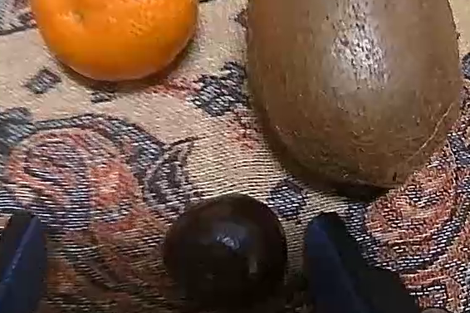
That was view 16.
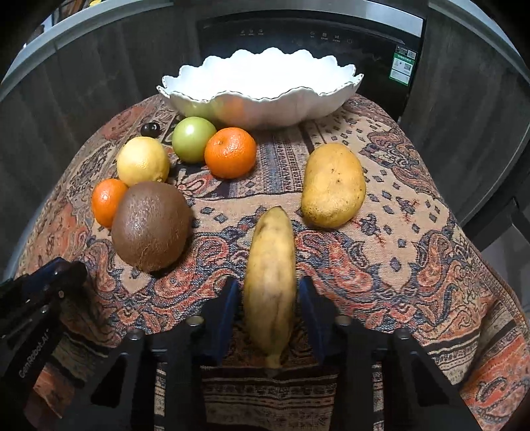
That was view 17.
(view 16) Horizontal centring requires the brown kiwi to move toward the left.
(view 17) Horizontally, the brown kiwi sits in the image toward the left.
